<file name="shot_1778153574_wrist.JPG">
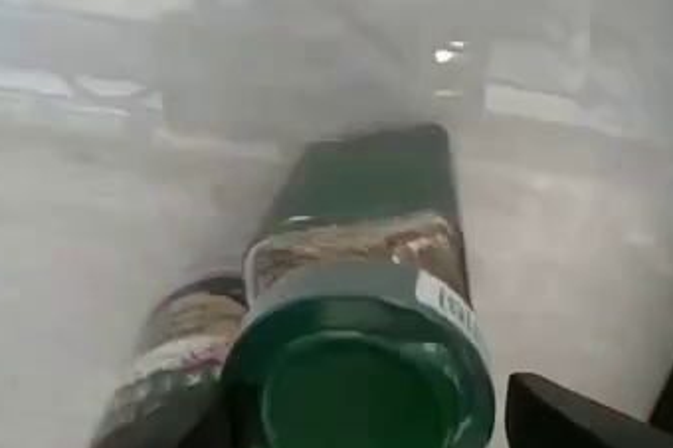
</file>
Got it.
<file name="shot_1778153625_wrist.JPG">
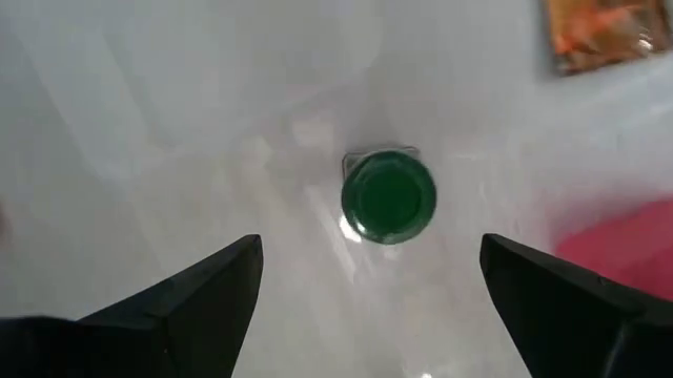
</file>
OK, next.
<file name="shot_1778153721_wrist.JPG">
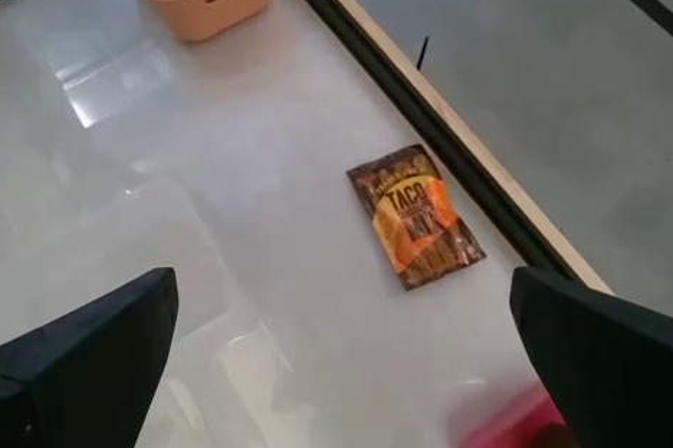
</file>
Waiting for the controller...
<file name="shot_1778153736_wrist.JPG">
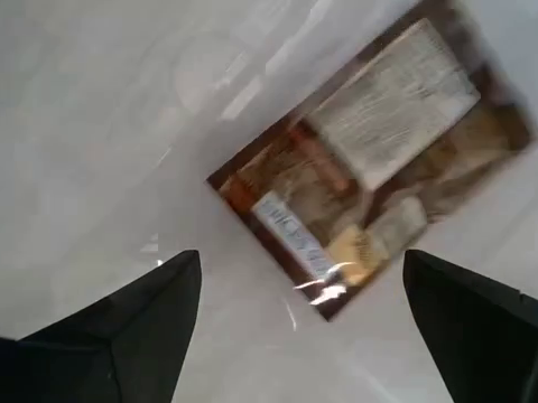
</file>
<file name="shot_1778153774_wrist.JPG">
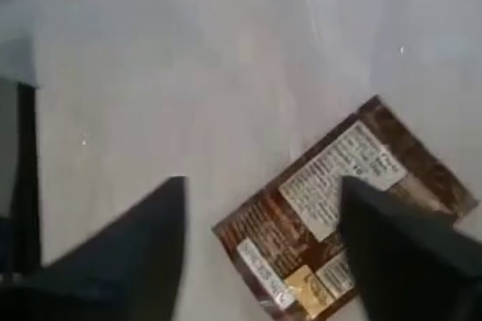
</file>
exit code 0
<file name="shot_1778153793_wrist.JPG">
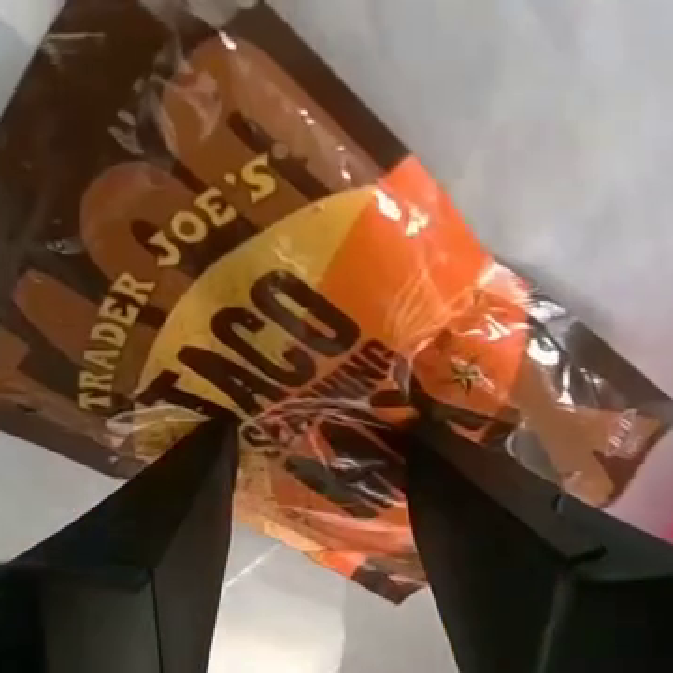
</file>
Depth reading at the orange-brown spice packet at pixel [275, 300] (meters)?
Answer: 0.094 metres
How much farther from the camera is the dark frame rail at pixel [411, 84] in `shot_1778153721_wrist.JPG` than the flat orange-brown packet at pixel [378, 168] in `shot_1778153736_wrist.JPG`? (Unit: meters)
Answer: 0.310 metres
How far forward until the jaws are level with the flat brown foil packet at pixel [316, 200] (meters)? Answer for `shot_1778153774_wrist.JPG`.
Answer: 0.130 metres
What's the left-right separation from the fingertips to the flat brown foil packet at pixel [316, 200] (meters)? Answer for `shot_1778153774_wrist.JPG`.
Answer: 0.042 metres right
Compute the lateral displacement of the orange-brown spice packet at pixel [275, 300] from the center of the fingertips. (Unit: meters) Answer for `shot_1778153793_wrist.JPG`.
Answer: 0.009 metres left
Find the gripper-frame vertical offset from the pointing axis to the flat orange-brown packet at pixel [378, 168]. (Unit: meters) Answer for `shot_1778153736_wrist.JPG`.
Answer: 0.016 metres up
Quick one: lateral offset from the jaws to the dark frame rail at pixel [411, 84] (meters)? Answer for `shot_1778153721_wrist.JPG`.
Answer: 0.094 metres right
